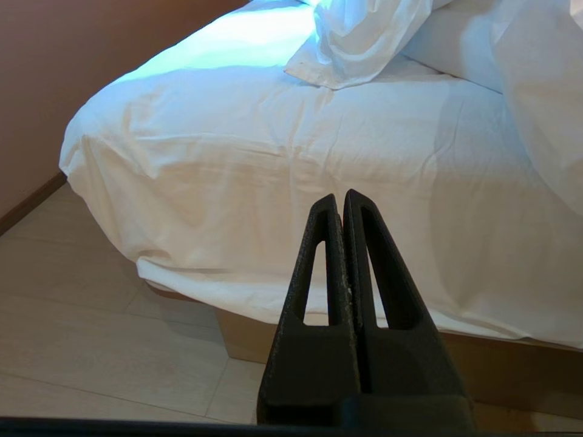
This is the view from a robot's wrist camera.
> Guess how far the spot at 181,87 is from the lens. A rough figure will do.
56 centimetres.
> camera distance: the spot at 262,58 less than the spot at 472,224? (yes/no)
No.
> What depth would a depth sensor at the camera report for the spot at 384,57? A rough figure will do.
50 centimetres.
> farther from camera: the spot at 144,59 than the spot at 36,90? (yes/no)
Yes.
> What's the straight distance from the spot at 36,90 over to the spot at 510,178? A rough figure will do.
148 centimetres.
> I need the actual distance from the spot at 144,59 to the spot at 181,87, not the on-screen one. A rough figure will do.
152 centimetres.
